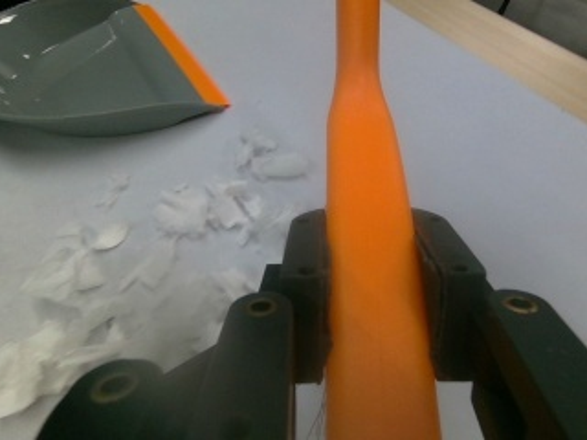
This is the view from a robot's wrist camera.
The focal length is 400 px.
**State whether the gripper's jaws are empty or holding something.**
The jaws are closed around an orange handle.

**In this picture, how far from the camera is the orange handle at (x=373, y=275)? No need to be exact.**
I'd estimate 81 millimeters.

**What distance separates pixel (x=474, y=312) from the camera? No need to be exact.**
71 millimeters or so.

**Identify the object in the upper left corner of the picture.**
It is a grey dustpan with an orange edge.

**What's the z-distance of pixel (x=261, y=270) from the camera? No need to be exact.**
Around 209 millimeters.

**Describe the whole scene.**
A dark gripper holds an orange handle over a pale, flat surface. Torn white scraps are scattered on the left, below a grey dustpan with an orange edge. A strip of light wood runs along the upper right.

